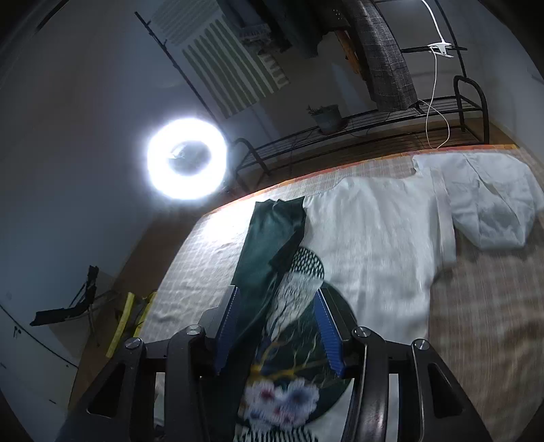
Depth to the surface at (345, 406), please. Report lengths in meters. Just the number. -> 0.171
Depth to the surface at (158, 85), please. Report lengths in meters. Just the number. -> 1.133
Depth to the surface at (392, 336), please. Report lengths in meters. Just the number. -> 0.201
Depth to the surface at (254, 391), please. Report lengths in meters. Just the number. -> 0.239
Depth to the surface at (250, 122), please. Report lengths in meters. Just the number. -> 1.390
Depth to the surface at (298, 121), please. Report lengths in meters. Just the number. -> 1.301
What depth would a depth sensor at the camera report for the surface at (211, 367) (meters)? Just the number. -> 0.062
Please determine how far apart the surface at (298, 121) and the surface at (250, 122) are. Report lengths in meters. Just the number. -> 0.360
